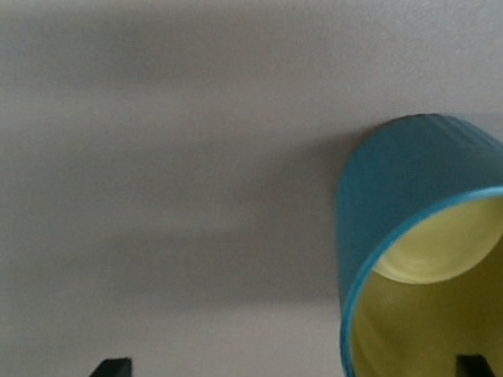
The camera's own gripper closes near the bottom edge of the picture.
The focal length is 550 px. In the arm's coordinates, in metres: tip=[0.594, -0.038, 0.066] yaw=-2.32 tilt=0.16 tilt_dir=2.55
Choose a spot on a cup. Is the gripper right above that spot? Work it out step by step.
Cup: at (442, 197)
Spot straight below the gripper: (299, 263)
Error right in the image ≈ 0.038 m
Error up in the image ≈ 0.057 m
Image right, in the arm's axes = (cos(yaw), sin(yaw)) = (cos(-2.32), sin(-2.32)) = (-0.681, -0.732)
Image up, in the arm's axes = (-sin(yaw), cos(yaw)) = (0.732, -0.681)
Move = error right × image right + error up × image up = 0.038 × (-0.681, -0.732) + 0.057 × (0.732, -0.681) = (0.016, -0.067) m
Target = tip + move = (0.594, -0.038) + (0.016, -0.067) = (0.610, -0.105) m
Length of the move = √(0.016² + (-0.067)²) = 0.069 m
Lined up (within 0.02 m)? 0.069 ≥ 0.02, so no
